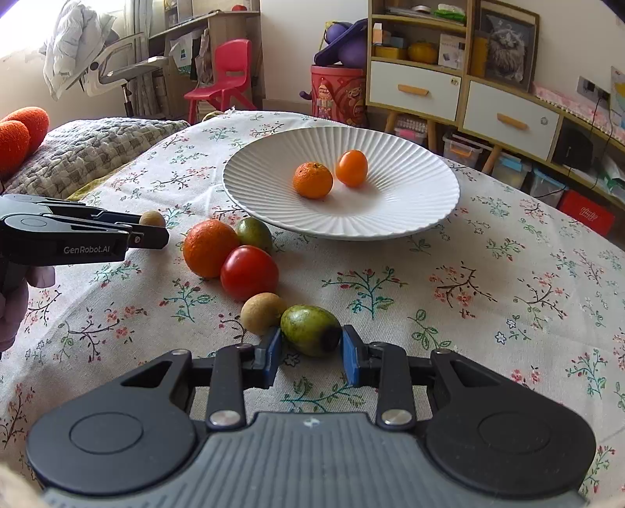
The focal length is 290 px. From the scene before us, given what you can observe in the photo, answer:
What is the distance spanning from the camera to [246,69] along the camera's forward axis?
3.851 feet

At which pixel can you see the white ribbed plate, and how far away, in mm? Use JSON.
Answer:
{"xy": [410, 203], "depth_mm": 237}

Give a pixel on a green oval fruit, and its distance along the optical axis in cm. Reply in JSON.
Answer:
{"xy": [310, 330], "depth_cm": 13.4}

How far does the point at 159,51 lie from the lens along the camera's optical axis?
1435 mm

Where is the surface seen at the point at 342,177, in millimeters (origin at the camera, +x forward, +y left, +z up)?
(278, -31, 86)

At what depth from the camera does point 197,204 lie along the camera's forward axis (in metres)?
0.270

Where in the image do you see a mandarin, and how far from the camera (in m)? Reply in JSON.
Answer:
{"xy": [312, 180], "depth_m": 0.252}

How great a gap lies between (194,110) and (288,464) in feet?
5.477

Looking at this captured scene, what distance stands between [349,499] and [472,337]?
0.169m

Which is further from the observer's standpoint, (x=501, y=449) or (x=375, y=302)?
(x=375, y=302)

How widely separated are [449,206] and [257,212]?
14.2cm

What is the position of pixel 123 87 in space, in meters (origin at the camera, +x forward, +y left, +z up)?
(1.285, 1.178, 1.120)

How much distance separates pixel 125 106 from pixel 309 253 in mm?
1915

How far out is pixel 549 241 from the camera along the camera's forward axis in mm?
245

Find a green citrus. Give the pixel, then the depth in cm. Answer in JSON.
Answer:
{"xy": [255, 233], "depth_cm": 21.1}

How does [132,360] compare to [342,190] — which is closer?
[132,360]

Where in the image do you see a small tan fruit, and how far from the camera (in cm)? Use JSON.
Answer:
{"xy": [261, 313], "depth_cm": 16.0}

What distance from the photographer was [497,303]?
0.187 m

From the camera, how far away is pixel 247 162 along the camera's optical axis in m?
0.266

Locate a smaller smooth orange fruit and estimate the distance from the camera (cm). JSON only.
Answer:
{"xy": [351, 167], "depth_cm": 27.0}

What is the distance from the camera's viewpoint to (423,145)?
109.5 cm

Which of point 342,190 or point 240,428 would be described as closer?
point 240,428

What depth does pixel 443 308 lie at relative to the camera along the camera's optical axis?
0.185 m
